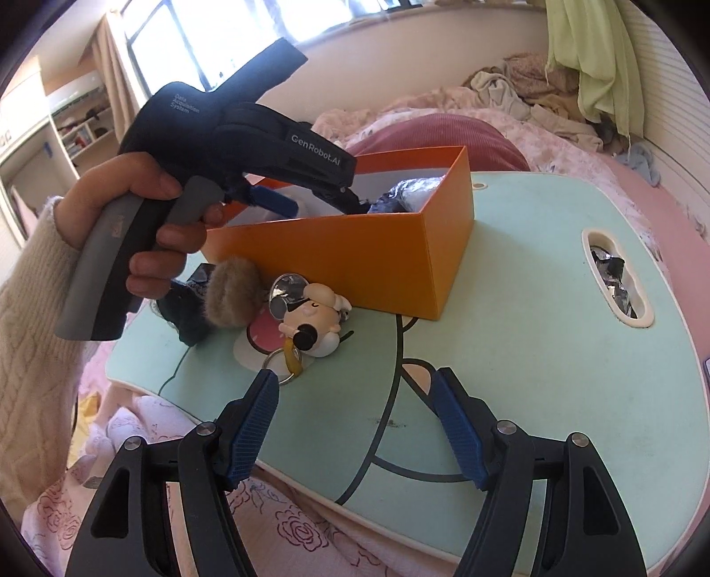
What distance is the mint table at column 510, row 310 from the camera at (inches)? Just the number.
6
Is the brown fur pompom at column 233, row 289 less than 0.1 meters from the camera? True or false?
false
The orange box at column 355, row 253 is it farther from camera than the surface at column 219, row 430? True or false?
true
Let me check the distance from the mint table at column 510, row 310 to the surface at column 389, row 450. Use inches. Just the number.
4
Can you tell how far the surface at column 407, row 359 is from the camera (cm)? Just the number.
14
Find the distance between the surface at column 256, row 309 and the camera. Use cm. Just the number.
21
